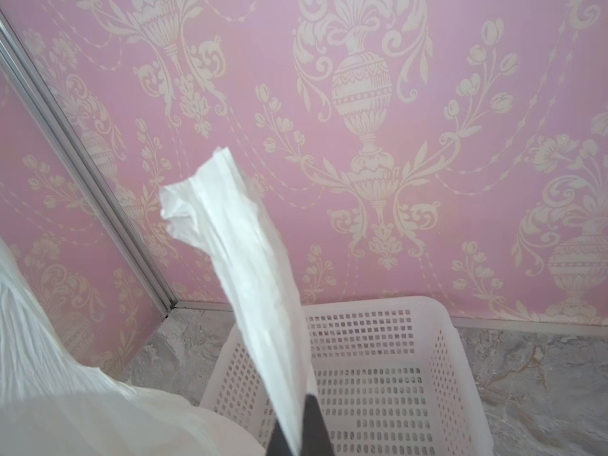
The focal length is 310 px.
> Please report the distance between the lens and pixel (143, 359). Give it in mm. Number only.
675
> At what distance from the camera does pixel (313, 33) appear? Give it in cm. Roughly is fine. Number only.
40
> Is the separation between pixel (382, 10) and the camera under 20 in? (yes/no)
Yes.
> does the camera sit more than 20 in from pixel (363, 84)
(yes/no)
No.
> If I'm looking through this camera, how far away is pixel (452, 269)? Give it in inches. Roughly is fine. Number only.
21
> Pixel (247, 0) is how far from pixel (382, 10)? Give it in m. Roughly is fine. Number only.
0.17
